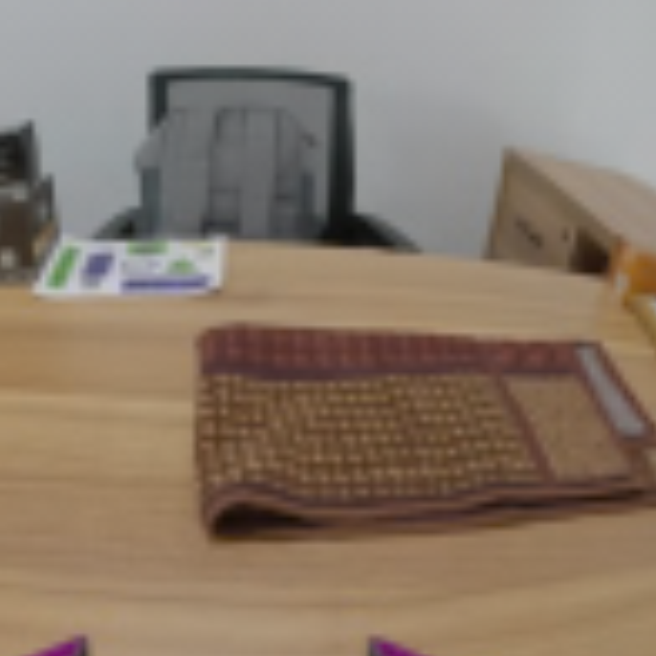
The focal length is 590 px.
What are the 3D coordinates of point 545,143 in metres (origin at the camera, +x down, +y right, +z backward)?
(-0.638, 0.744, -1.815)

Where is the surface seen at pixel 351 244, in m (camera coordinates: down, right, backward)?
(-0.178, 0.052, -1.232)

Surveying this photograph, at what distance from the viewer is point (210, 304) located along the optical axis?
1.808 ft

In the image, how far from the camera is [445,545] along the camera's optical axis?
340 millimetres

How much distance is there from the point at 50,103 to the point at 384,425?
62.31 inches

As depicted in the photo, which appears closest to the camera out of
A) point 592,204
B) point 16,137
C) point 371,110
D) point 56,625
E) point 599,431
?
point 56,625

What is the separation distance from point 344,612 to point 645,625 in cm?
20.2

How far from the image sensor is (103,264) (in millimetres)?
604

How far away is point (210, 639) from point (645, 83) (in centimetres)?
180.0

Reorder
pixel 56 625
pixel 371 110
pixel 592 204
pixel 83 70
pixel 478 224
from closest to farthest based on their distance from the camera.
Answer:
pixel 56 625, pixel 592 204, pixel 83 70, pixel 371 110, pixel 478 224

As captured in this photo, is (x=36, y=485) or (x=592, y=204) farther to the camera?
(x=592, y=204)

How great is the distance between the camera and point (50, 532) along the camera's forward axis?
1.001 ft

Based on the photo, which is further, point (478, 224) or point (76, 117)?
point (478, 224)

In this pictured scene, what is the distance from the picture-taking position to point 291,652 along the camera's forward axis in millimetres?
266

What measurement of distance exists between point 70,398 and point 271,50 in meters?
1.444

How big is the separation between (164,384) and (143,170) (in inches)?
28.12

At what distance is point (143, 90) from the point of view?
156.3cm

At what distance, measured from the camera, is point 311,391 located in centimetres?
42.5

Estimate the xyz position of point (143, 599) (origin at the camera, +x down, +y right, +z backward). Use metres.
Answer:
(0.144, -0.097, -0.279)

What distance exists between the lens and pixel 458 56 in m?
1.646

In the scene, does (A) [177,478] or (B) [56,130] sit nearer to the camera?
(A) [177,478]

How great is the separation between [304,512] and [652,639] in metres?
0.244

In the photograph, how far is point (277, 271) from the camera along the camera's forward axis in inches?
24.51
